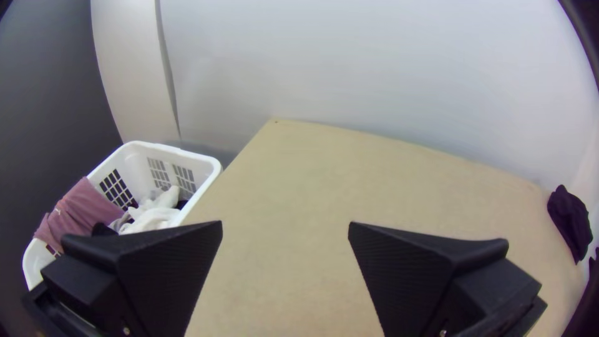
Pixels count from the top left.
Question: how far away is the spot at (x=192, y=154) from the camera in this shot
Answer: around 19.1 in

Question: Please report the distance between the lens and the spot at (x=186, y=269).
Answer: around 2.7 in

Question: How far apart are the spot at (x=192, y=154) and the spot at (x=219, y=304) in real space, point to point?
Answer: around 14.3 in

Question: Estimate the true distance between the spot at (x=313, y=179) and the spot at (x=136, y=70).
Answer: around 32.6 in

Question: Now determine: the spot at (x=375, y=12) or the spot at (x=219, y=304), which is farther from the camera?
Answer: the spot at (x=375, y=12)

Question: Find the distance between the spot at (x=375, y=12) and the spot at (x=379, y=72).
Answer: around 6.0 in

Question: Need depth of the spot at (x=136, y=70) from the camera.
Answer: around 25.8 in

